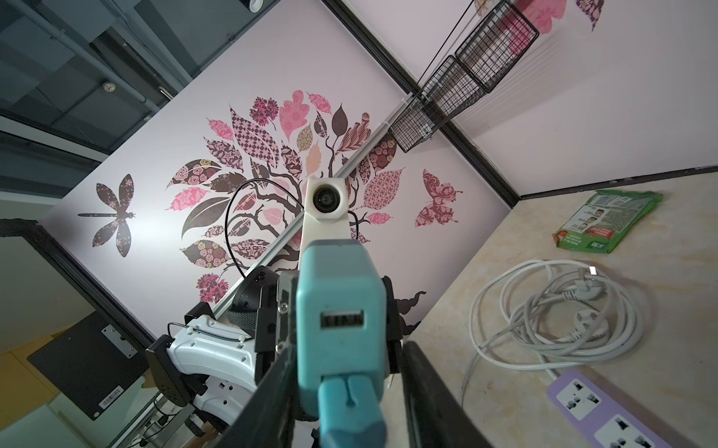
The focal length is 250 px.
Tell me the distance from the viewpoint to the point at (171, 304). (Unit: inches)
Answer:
around 27.6 inches
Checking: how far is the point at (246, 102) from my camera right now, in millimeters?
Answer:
around 753 millimeters
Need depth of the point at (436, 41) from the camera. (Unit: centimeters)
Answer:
around 64.0 centimeters
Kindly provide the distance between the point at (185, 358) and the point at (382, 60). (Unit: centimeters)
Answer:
around 84.1 centimeters
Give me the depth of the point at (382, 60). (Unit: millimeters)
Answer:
around 789 millimeters
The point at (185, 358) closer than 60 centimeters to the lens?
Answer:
yes
